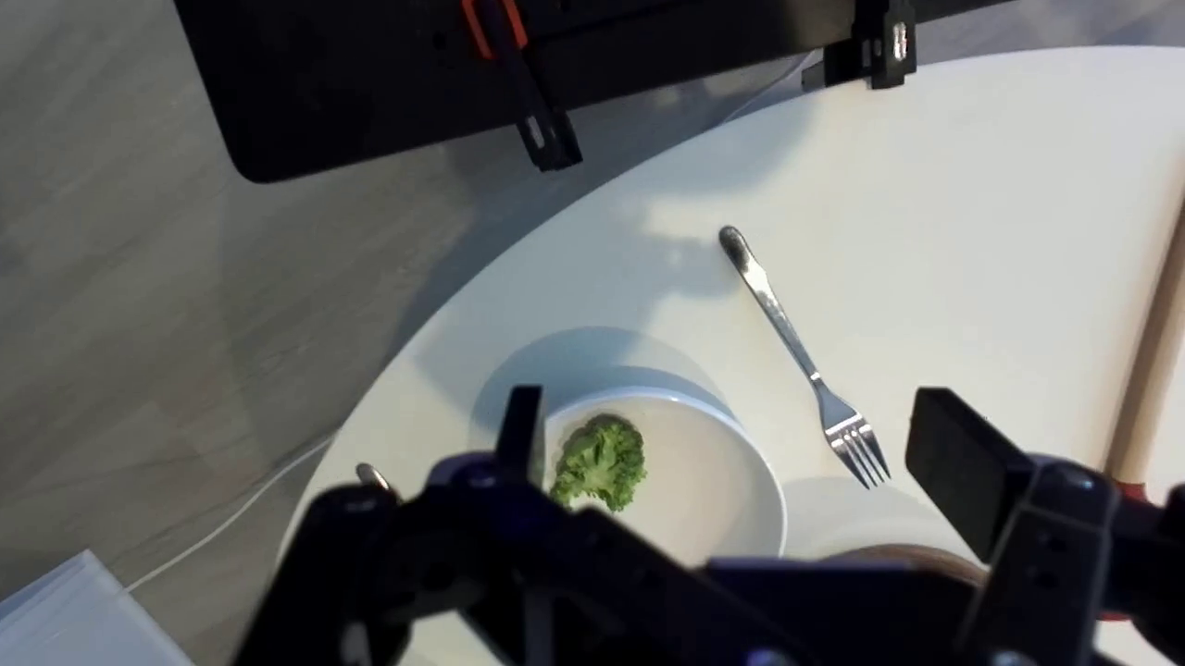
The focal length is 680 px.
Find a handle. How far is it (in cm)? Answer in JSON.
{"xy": [734, 243], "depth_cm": 41.9}
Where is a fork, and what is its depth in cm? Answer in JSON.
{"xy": [849, 436], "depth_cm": 44.9}
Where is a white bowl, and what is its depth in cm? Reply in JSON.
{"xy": [705, 511], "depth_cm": 46.3}
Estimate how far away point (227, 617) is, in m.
1.430
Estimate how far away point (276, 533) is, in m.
1.366
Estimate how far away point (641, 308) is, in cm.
43.8
